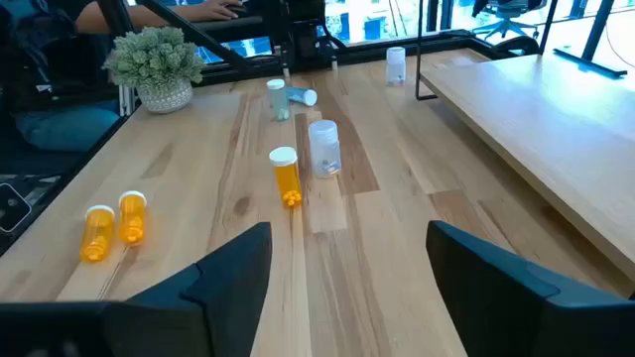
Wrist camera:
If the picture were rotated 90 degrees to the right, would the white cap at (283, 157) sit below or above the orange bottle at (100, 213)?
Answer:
below
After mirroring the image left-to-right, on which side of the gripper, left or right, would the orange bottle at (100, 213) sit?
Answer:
right
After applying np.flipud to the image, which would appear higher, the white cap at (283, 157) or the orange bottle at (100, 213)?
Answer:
the orange bottle
